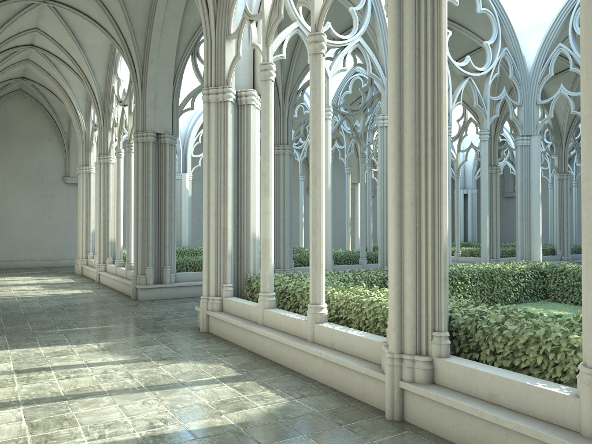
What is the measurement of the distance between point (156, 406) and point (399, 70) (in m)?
3.89

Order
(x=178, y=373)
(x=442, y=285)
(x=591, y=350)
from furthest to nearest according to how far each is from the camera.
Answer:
(x=178, y=373)
(x=442, y=285)
(x=591, y=350)

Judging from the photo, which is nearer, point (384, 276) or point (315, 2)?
point (315, 2)

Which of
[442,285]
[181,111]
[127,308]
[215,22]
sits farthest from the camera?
[181,111]

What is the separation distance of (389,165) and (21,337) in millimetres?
6629

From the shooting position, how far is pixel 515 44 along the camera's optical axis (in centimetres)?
1272

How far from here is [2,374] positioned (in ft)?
19.7

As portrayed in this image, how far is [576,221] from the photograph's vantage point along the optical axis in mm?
25273

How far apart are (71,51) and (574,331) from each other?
1590 centimetres

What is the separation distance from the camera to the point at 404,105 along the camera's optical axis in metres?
4.63

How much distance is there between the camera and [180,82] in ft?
43.2

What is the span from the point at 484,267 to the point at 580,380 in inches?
321

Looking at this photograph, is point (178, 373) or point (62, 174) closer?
point (178, 373)

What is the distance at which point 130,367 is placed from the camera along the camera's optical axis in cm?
632

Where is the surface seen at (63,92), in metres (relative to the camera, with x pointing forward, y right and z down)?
(19.01, -8.63, -4.81)

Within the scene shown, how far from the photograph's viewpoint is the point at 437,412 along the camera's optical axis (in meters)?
4.24

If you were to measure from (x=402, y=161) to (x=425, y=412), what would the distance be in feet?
7.18

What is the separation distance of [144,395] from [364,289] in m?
3.18

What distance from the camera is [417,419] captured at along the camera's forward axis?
444 cm

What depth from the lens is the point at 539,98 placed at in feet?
42.1

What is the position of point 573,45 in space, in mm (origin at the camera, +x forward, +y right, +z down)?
(12005, 6504, -4135)

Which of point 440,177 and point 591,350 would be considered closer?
point 591,350

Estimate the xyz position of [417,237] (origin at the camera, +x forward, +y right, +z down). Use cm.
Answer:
(457, 109, 14)
